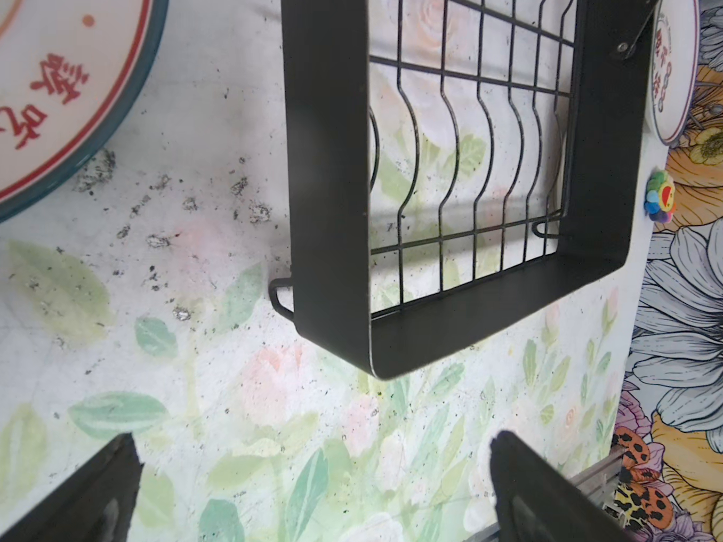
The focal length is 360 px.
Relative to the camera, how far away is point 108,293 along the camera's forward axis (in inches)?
5.19

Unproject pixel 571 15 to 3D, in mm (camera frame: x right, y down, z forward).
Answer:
(169, -195, 305)

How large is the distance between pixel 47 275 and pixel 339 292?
0.350 feet

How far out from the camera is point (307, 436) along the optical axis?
8.39 inches

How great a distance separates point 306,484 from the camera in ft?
0.72

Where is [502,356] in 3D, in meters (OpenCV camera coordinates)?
(0.128, 0.073, 0.356)

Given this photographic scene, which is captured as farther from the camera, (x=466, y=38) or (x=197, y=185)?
(x=466, y=38)

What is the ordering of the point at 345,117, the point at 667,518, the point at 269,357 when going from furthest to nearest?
the point at 667,518 → the point at 269,357 → the point at 345,117

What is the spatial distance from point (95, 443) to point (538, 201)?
35.5 centimetres

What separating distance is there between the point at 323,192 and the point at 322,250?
0.02 meters

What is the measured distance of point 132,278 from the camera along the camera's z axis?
0.14 metres

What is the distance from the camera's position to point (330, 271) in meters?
0.13

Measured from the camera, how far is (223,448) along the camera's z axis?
0.581 feet

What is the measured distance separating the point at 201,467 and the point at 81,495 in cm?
11.7

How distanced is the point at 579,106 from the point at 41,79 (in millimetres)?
360

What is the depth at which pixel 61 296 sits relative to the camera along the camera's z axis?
0.12 meters

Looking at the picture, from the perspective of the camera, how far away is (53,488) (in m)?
0.13

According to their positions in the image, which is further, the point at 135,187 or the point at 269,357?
the point at 269,357

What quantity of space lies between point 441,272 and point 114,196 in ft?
0.68

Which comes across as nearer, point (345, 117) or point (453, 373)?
point (345, 117)

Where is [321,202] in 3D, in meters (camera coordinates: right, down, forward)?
(-0.016, -0.024, 0.132)

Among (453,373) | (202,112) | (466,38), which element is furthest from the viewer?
(453,373)

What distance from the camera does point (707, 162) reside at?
64.6cm
